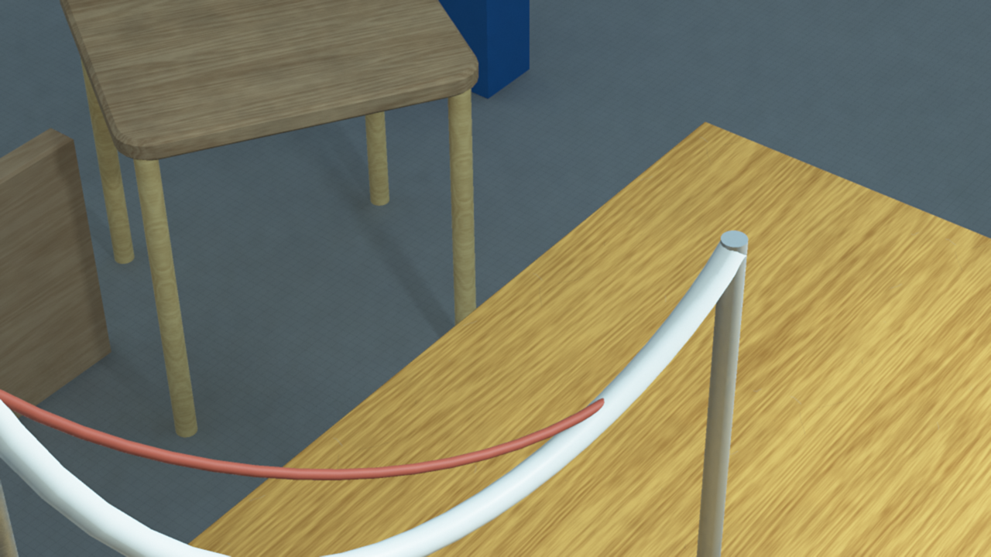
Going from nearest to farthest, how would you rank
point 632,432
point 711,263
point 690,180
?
1. point 711,263
2. point 632,432
3. point 690,180

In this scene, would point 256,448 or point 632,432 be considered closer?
point 632,432

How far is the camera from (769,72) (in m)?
3.16

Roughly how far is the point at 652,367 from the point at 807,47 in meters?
2.38

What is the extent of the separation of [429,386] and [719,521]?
1.014 feet

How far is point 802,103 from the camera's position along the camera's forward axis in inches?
121.67

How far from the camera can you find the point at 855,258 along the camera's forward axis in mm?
1378

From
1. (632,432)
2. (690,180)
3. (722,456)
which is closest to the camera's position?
(722,456)

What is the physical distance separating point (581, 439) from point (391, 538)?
0.330ft

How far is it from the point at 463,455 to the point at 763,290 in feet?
1.71

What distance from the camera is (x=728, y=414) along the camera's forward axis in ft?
3.19

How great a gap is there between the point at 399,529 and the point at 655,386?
0.669ft

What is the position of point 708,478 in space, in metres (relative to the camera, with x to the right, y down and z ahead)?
(0.108, 0.101, 1.002)

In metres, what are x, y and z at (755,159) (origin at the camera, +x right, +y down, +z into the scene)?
(0.193, -0.088, 1.471)

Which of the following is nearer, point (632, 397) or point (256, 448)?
point (632, 397)

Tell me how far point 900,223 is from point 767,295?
5.12 inches

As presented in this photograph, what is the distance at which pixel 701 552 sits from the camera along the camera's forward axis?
3.399ft

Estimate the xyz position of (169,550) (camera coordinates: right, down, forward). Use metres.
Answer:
(-0.129, 0.108, 0.785)

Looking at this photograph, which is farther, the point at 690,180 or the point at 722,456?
the point at 690,180

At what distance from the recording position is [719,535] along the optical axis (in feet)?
3.37

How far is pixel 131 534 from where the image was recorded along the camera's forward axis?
0.77m

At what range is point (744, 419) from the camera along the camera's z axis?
49.29 inches

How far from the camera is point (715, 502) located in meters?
1.01
